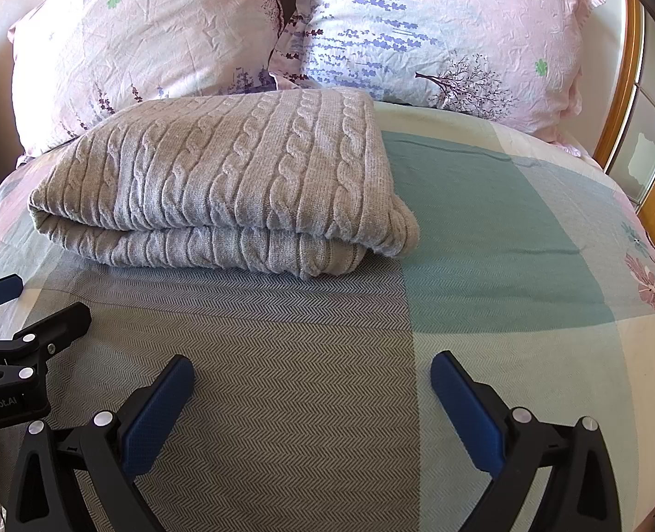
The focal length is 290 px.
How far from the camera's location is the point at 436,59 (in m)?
0.268

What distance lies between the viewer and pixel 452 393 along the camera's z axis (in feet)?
0.300

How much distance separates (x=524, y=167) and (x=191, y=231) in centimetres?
30.0

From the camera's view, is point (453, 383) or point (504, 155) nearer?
point (453, 383)

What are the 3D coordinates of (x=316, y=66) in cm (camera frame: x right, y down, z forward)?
(-1.0, -26.0, 30.4)

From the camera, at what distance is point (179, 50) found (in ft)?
0.797

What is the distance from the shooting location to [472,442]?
0.233 feet

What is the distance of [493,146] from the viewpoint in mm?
247

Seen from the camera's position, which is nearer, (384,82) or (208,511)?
(208,511)

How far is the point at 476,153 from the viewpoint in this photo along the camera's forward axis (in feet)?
0.755

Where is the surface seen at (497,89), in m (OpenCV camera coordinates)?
(0.235, -0.242, 0.279)

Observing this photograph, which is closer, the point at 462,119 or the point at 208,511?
the point at 208,511

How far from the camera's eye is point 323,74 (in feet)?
1.008

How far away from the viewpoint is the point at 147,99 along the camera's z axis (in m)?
0.284

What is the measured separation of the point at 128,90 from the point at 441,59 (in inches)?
16.39

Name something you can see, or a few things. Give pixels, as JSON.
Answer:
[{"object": "pillows", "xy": [443, 45]}]

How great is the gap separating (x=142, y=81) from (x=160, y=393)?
395 millimetres

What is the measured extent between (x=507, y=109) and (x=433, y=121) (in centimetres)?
15.9
